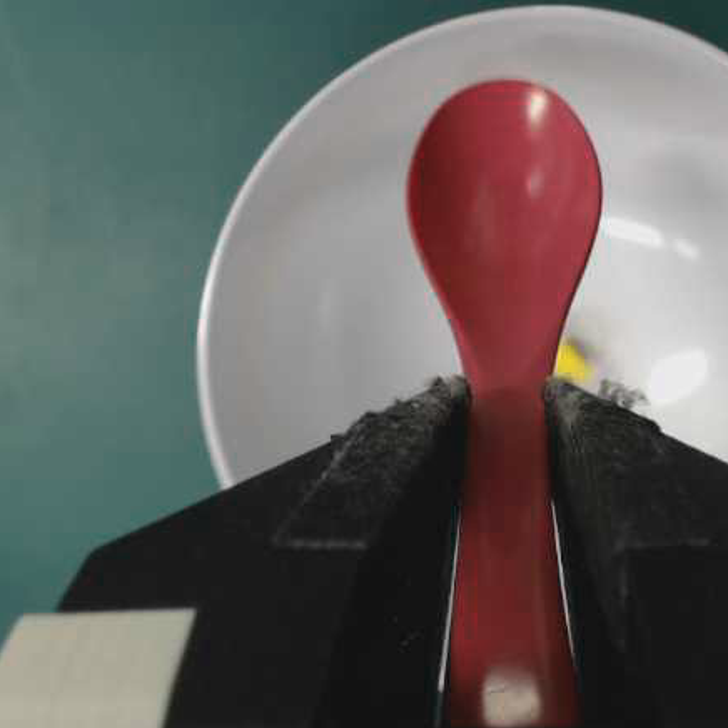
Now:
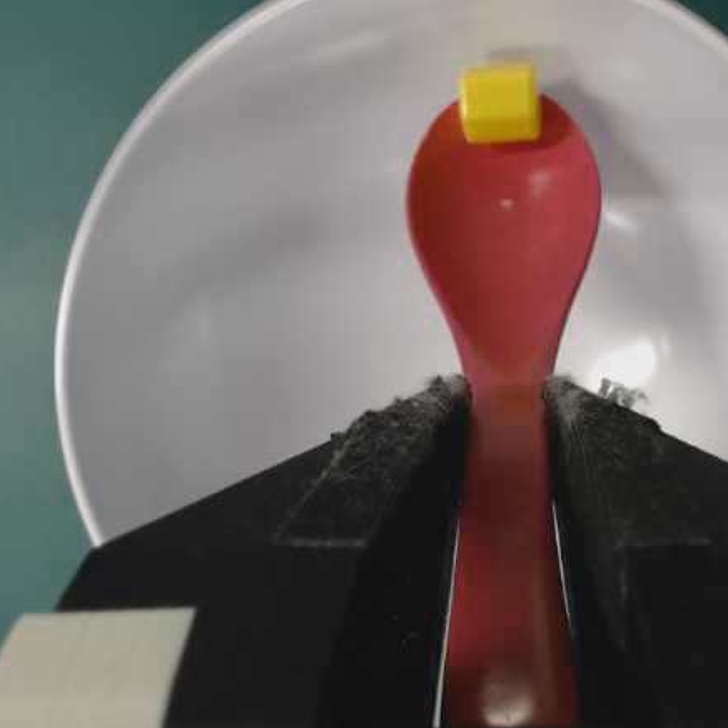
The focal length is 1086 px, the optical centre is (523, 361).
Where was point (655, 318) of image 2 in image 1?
[701, 327]
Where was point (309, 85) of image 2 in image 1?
[415, 108]
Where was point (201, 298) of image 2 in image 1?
[307, 287]
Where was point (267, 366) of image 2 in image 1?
[358, 349]
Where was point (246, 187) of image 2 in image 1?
[352, 192]
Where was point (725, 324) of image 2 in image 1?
out of view
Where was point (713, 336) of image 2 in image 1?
out of view
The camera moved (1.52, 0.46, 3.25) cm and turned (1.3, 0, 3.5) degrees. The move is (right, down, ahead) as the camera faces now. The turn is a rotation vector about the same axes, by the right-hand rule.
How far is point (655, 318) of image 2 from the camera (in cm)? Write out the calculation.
In image 1: (701, 327)
Lens distortion: small
With the camera's turn undone = (701, 327) rotated by (-1.3, 0, -3.5) degrees = (699, 341)
Shift in x = 699 − 655 = 44 px
Pixels from centre = 699 − 523 = 176 px
Depth = (focal length × move right − pixels from centre × move ahead) ÷ shift = (1086 × 1.52 − 176 × 3.25) ÷ 44 = (1650.72 − 572) ÷ 44 = 1078.72 ÷ 44 = 24.5 cm
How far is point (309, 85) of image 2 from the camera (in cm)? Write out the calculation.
In image 1: (415, 108)
Lens distortion: small
With the camera's turn undone = (415, 108) rotated by (-1.3, 0, -3.5) degrees = (401, 141)
Shift in x = 401 − 309 = 92 px
Pixels from centre = 401 − 523 = -122 px
Depth = (focal length × move right − pixels from centre × move ahead) ÷ shift = (1086 × 1.52 − (-122) × 3.25) ÷ 92 = (1650.72 − (-396.5)) ÷ 92 = 2047.22 ÷ 92 = 22.3 cm
